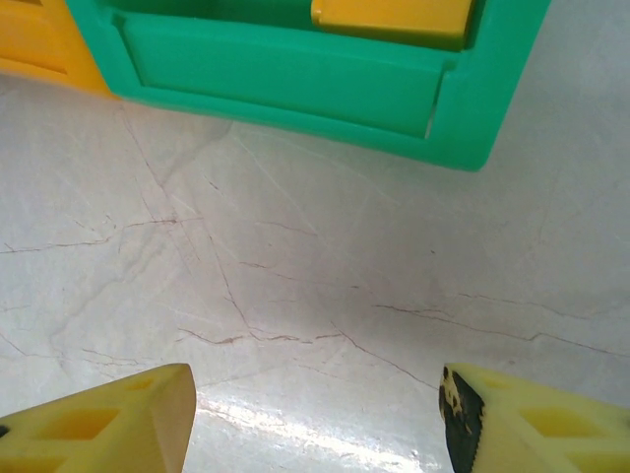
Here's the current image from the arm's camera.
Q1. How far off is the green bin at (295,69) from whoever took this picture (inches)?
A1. Around 4.0 in.

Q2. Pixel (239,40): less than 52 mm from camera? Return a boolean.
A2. False

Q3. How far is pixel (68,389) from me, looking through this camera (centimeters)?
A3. Around 17.6 cm.

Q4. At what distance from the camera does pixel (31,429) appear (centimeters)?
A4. Around 6.3 cm.

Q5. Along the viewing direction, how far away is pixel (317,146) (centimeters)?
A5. Around 14.1 cm.

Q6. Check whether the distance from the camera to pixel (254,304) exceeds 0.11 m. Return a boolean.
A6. True

